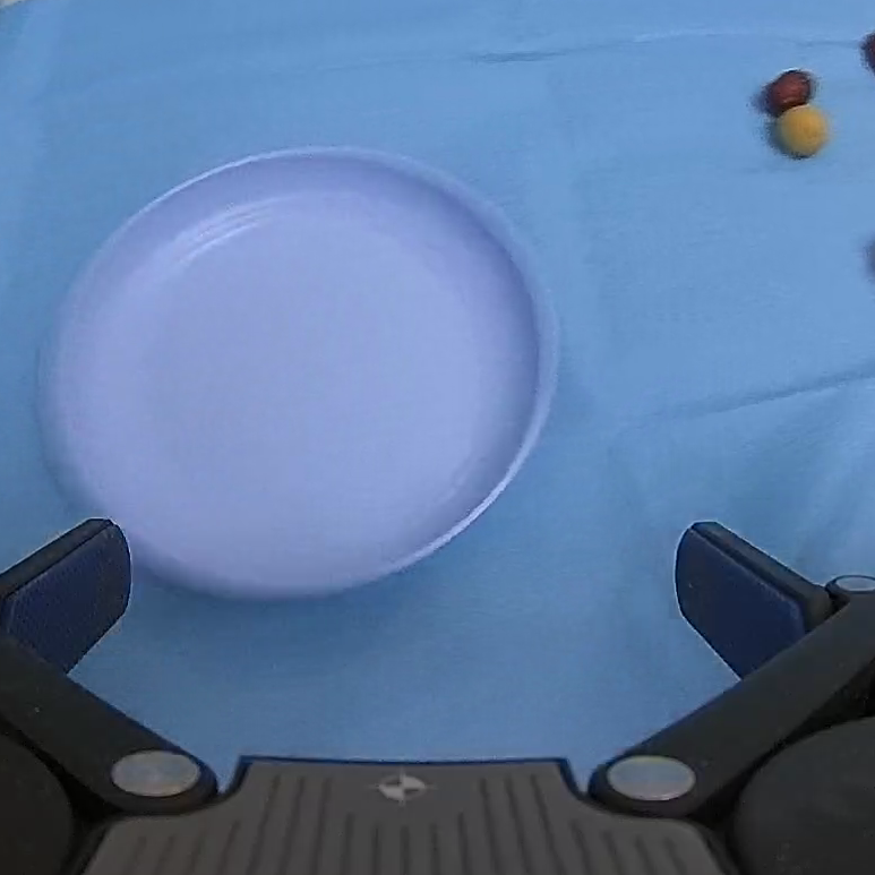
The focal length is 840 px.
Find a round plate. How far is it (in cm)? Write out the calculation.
Pixel: (162, 293)
Endpoints: (87, 502), (510, 245)
Size in pixels = √((510 - 87)² + (502 - 245)²) = 495 px
Physical size ≈ 19.6 cm
Distance = focal length · physical size / size in pixels = 840 · 19.6 / 495 = 33.3 cm
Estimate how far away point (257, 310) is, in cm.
35.2
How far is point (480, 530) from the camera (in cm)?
30.3
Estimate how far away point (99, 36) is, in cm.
47.1
